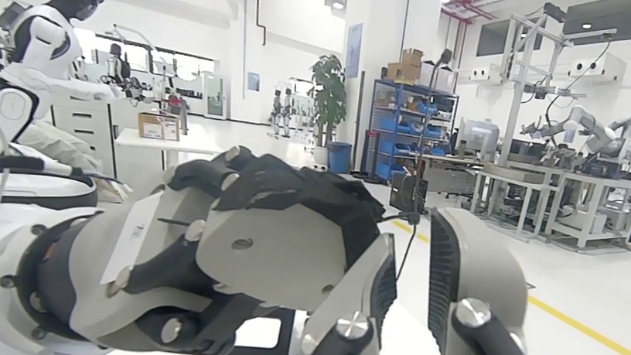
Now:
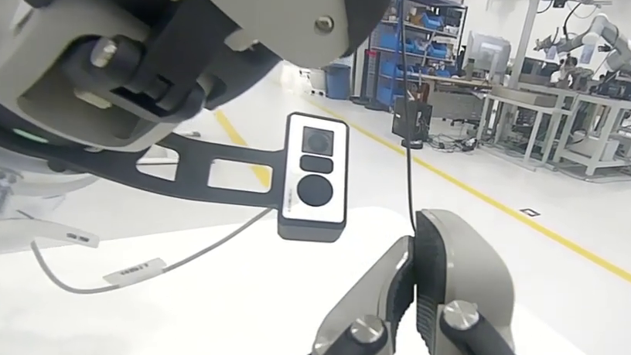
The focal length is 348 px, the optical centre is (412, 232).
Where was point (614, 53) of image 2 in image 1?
[593, 138]
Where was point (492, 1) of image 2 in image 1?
[480, 90]
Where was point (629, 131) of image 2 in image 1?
[615, 204]
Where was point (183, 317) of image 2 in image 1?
out of view
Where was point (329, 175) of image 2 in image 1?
moved
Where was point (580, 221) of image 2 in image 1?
[575, 293]
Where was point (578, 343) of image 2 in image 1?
out of view
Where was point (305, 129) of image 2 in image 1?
moved
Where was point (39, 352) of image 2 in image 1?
out of view
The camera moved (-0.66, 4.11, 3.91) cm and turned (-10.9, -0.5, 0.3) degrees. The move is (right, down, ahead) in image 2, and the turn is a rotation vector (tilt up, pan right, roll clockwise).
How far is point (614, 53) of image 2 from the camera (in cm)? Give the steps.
In image 1: (593, 138)
Lens distortion: small
With the camera's turn undone = (593, 138) rotated by (10.9, 0.5, -0.3) degrees = (610, 60)
Parallax in y = 60 - 53 = 7 px, too small to triangulate
Estimated depth ~ 324.7 cm
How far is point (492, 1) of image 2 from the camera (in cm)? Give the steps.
In image 1: (480, 90)
Lens distortion: small
With the camera's turn undone = (480, 90) rotated by (10.9, 0.5, -0.3) degrees = (490, 4)
Parallax in y = 4 - 1 = 3 px, too small to triangulate
Estimated depth ~ 522.9 cm
